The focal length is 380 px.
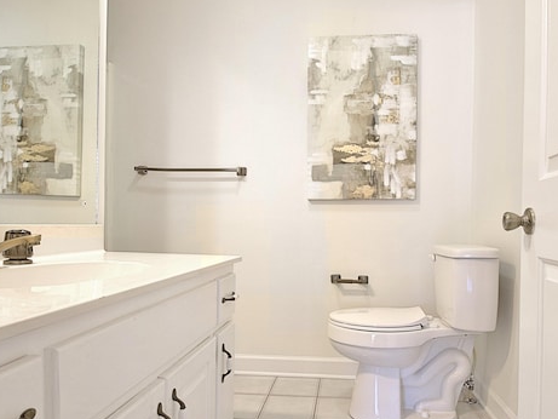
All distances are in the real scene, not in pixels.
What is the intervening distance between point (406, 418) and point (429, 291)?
0.69 metres

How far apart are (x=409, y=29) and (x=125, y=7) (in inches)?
65.6

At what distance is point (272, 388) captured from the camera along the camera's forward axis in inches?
79.3

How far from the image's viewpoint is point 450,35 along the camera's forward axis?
207 cm

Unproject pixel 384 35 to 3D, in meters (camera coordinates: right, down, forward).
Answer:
(0.59, -0.96, 2.11)

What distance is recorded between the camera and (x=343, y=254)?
2.12 meters

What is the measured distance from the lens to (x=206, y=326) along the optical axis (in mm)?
1047

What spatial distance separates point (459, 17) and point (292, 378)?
2.22m

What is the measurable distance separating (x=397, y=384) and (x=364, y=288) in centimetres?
58

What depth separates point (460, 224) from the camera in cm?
202

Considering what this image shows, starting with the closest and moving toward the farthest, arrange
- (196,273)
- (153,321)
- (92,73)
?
(153,321) < (196,273) < (92,73)

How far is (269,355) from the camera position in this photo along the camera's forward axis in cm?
218

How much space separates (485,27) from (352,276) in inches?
57.7

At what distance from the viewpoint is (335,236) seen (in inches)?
83.9

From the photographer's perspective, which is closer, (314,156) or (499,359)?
(499,359)

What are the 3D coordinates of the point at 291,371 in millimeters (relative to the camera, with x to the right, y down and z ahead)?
(74, 935, 2147)

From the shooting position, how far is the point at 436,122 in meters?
2.07

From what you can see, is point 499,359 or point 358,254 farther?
point 358,254

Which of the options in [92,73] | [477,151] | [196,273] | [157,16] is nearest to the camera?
[196,273]

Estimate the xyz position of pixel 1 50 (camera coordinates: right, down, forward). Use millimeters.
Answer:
(-793, -456, 1197)

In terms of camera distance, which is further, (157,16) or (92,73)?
(157,16)

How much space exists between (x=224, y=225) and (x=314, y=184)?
576 millimetres

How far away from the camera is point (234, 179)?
7.37ft
